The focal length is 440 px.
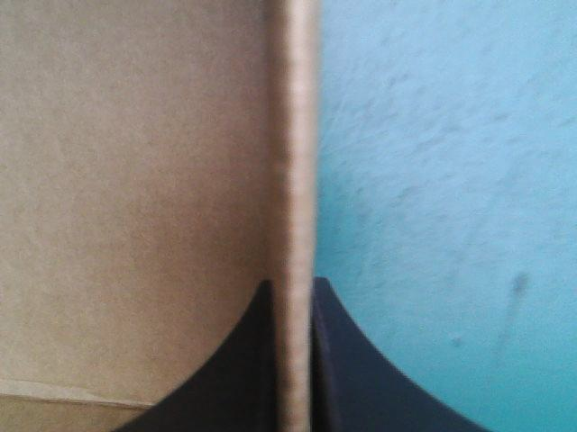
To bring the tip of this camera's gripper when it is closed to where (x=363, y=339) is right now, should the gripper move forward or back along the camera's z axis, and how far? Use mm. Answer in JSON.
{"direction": "back", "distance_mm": 34}

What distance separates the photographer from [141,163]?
0.600 ft

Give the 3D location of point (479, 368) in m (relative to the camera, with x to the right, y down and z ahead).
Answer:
(0.091, 0.082, 0.213)

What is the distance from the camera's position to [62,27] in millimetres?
172

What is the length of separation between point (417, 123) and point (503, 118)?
0.04 metres

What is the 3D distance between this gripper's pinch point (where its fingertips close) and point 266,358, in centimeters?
4.2

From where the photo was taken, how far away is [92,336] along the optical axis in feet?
0.65

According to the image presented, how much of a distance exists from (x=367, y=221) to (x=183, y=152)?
0.09 metres

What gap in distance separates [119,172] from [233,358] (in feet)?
0.41

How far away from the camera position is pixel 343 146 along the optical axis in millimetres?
198

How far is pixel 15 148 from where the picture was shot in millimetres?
182

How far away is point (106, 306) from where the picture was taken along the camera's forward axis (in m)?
0.20

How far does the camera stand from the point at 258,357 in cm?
8.1

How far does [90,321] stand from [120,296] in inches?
0.71

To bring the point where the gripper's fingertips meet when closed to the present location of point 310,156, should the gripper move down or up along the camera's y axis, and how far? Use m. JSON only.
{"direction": "up", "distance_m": 0.049}

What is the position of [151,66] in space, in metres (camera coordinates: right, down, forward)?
(-0.053, -0.050, 0.174)

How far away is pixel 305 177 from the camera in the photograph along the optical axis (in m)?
0.20

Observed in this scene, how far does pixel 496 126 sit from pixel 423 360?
11.3 centimetres

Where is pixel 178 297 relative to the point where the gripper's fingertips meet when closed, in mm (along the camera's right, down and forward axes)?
(-48, 12, 71)

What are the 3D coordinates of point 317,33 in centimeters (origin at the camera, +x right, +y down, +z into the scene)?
(1.3, -6.9, 19.0)

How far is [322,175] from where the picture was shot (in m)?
0.20

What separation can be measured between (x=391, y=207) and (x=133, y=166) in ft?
0.37
